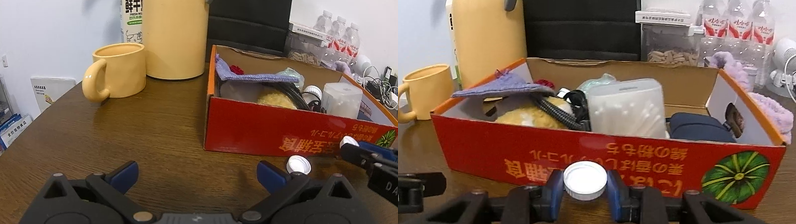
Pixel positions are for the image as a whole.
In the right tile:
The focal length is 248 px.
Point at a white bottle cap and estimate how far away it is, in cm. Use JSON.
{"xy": [584, 178], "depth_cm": 12.6}
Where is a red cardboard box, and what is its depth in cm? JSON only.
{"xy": [518, 146], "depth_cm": 19.9}
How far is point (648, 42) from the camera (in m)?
0.44
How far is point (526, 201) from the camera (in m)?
0.08
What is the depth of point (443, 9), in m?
0.68
